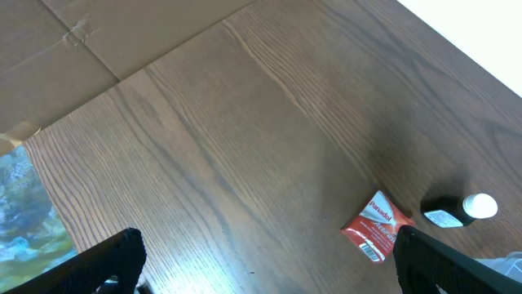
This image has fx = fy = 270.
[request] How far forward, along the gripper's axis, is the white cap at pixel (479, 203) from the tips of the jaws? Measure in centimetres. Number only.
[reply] 20
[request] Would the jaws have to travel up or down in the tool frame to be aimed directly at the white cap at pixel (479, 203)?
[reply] down
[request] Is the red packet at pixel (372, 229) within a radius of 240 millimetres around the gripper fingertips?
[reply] Nope
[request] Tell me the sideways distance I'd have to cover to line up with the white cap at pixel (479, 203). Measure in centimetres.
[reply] right 27
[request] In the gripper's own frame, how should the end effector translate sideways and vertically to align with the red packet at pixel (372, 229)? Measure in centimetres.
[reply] right 16, then down 21
